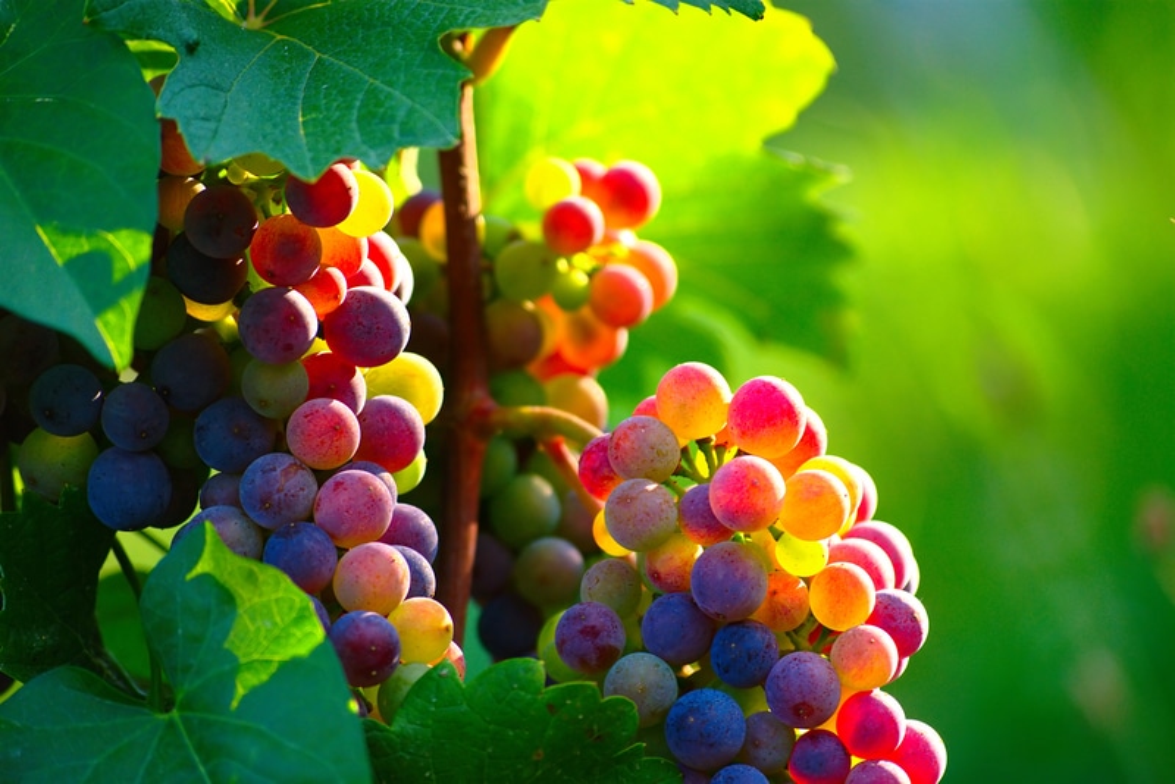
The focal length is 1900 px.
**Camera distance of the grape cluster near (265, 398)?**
about 33.6cm

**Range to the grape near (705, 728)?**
about 33.6cm

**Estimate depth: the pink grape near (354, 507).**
about 33.3cm

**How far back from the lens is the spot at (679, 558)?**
about 35.1cm

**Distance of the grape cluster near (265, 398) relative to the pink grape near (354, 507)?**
about 2.5cm

